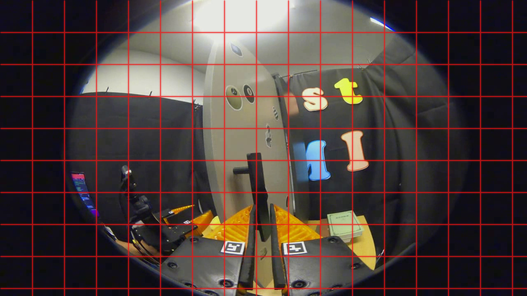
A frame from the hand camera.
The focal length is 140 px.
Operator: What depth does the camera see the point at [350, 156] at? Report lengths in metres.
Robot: Close to 0.697 metres.
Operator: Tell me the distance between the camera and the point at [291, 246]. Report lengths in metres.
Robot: Its depth is about 0.055 metres.
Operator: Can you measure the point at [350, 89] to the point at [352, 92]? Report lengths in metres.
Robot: Somewhere around 0.031 metres.
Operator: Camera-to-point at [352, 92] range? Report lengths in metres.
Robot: The depth is 0.681 metres.
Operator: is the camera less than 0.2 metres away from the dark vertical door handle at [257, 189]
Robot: yep
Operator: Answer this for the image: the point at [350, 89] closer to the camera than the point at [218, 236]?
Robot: nope
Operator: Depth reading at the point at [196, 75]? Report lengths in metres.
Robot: 1.702 metres, roughly.
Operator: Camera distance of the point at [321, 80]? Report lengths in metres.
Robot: It's 0.779 metres away.
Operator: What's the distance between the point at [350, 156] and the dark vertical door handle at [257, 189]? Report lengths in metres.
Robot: 0.790 metres
